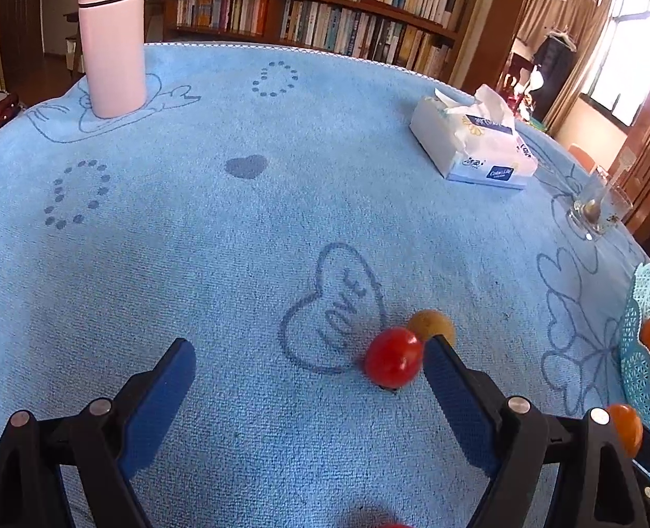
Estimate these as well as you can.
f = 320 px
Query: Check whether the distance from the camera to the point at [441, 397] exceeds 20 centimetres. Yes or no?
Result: no
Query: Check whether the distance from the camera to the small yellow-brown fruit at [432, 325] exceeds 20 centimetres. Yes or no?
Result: no
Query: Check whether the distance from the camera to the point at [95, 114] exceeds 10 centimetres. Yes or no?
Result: yes
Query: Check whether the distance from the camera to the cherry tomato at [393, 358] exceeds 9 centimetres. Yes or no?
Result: yes
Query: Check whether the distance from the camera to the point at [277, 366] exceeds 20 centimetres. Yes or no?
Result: no
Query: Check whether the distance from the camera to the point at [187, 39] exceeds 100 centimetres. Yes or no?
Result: yes
